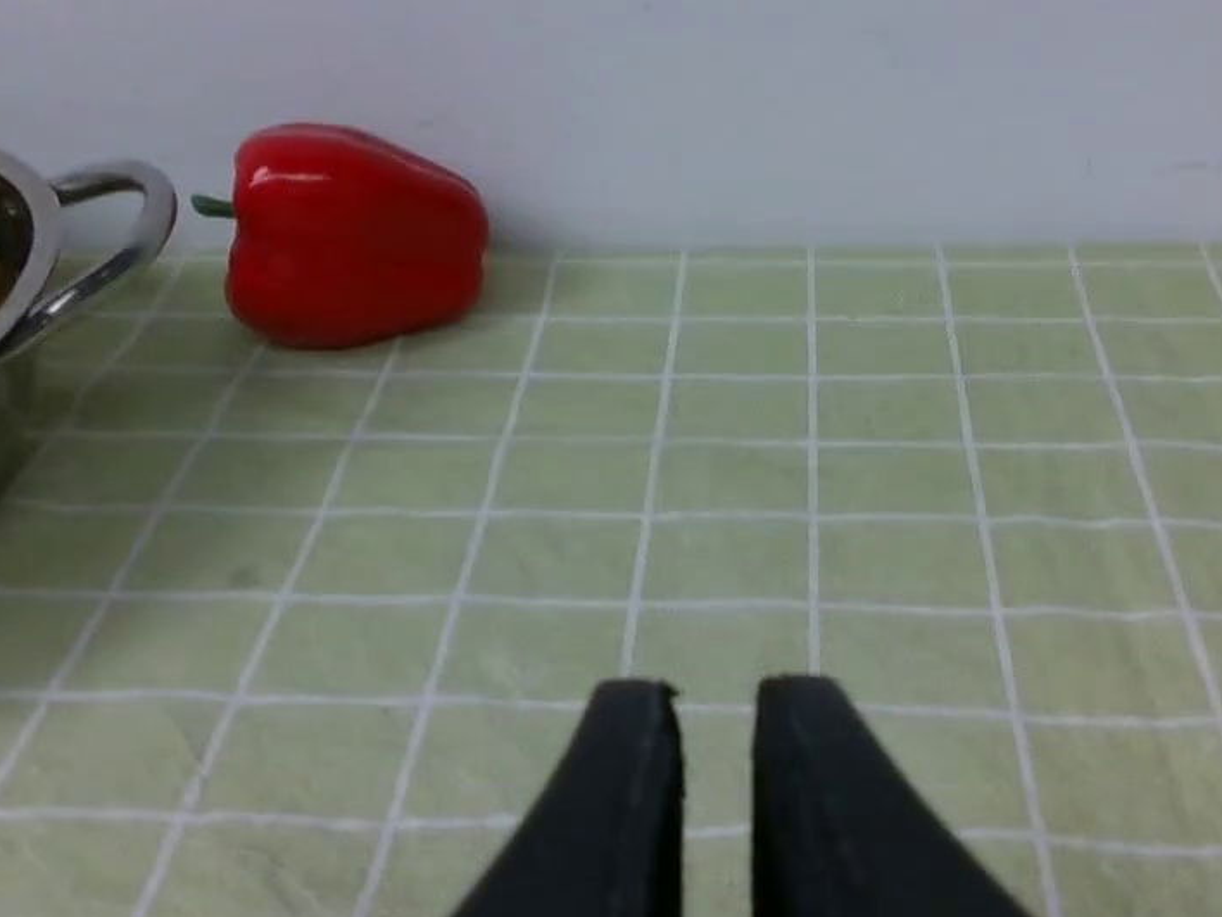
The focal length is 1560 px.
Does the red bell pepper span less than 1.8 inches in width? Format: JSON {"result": false}
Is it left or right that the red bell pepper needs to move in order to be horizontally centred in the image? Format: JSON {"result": "right"}
